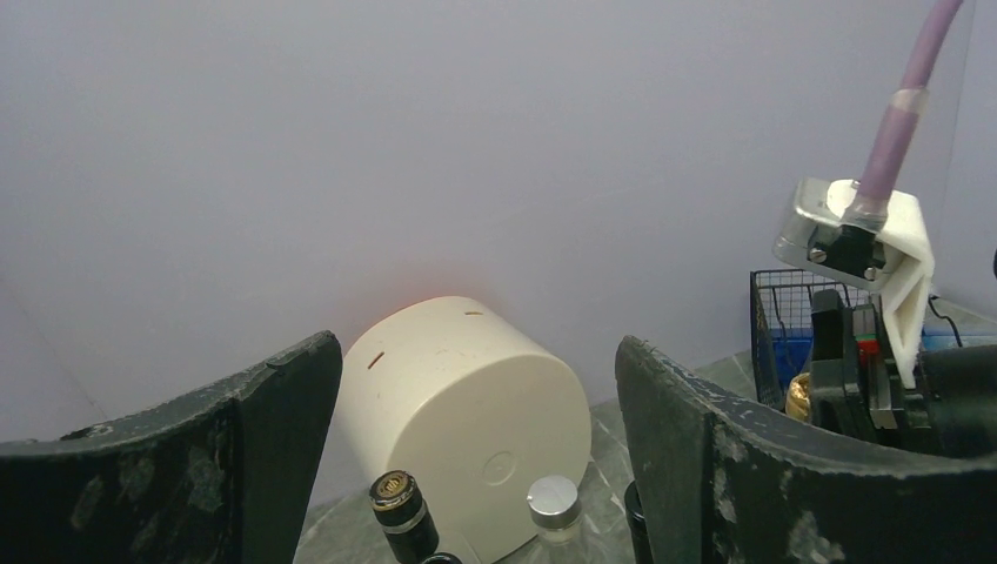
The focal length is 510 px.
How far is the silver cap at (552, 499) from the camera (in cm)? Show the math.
Real span: about 3.2 cm
Edge pixels: (547, 476), (560, 527)
Span in the image = sqrt((560 - 547)^2 + (527 - 476)^2) = 53 px
Depth = focal length * real span / span in the image = 510 * 3.2 / 53 = 30.8 cm
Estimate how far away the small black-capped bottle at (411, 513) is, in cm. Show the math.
Real span: about 2.8 cm
Edge pixels: (382, 528), (427, 506)
Span in the image = sqrt((427 - 382)^2 + (528 - 506)^2) = 50 px
Depth = focal length * real span / span in the image = 510 * 2.8 / 50 = 28.6 cm
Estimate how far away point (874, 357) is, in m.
0.197
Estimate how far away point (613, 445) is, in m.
0.659
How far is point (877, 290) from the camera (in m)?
0.191
